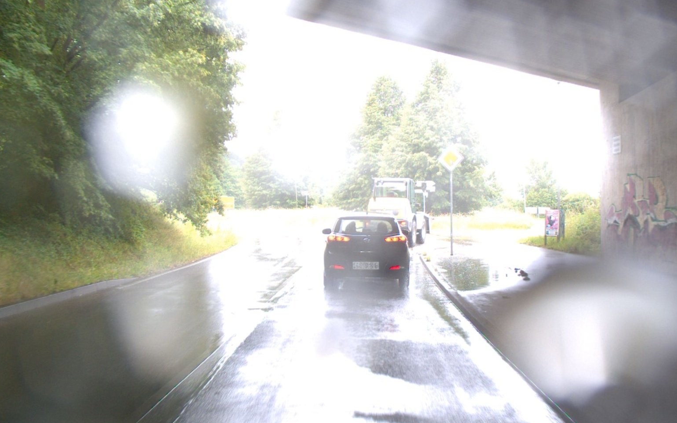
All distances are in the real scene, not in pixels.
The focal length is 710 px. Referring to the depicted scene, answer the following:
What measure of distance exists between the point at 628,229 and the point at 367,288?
729 centimetres

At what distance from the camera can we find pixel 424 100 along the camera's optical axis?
175 ft

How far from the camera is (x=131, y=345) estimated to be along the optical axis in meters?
7.98

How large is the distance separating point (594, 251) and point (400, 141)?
1316 inches

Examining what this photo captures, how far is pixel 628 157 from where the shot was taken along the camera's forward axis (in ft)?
54.6

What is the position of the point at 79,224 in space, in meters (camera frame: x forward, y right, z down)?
(20.17, -7.21, 0.35)

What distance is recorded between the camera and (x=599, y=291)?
38.4 feet

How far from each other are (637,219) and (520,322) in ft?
28.3

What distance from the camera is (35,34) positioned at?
15.2 m

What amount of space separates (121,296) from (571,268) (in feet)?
31.6

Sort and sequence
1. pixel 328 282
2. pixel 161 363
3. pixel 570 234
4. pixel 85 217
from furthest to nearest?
pixel 570 234
pixel 85 217
pixel 328 282
pixel 161 363

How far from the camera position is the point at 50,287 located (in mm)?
12325

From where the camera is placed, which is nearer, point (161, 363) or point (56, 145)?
point (161, 363)

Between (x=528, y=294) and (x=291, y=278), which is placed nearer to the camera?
(x=528, y=294)

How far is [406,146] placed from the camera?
51.8m

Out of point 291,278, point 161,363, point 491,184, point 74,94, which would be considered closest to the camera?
point 161,363

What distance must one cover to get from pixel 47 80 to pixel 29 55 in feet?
3.97

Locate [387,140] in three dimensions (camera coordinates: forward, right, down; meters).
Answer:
(59.45, 4.14, -5.67)

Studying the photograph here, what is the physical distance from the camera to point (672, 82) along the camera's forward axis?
14.3 metres

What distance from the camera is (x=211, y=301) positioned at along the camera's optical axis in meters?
11.5

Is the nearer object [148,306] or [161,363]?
[161,363]

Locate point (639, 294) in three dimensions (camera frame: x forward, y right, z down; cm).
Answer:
(1114, 481, 127)

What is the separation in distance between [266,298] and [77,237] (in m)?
9.46
